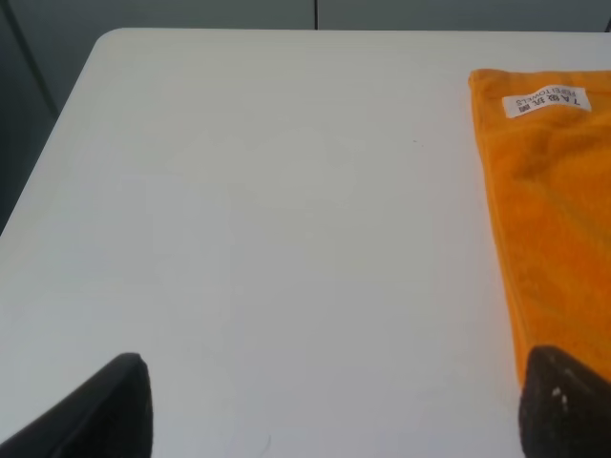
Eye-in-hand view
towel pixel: 550,209
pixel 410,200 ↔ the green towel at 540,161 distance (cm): Not visible.
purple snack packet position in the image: Not visible.
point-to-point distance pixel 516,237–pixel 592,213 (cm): 6
